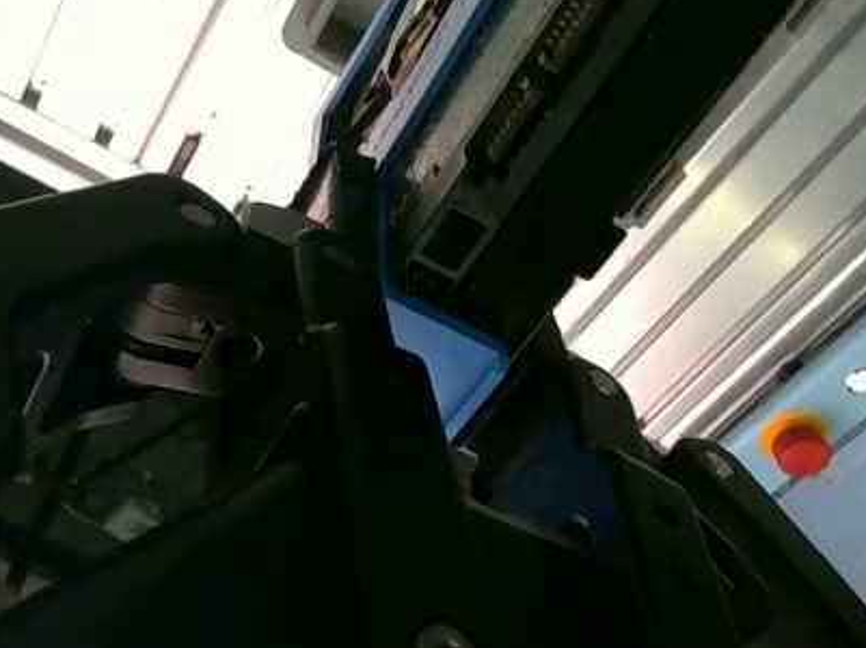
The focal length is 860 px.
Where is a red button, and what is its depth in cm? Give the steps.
Position in the image: (800, 448)
Edges: (780, 430), (821, 472)
Apparent size = sqrt((821 - 780)^2 + (472 - 430)^2) = 59 px
Actual size: about 3.1 cm
Depth = focal length * actual size / apparent size = 860 * 3.1 / 59 = 45.2 cm
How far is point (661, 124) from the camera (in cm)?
11.1
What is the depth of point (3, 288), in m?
0.083
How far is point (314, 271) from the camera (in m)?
0.110
